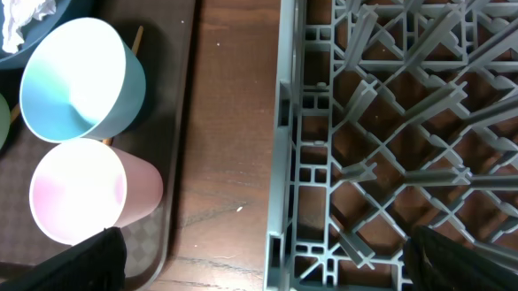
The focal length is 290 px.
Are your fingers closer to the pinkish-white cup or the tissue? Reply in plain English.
The pinkish-white cup.
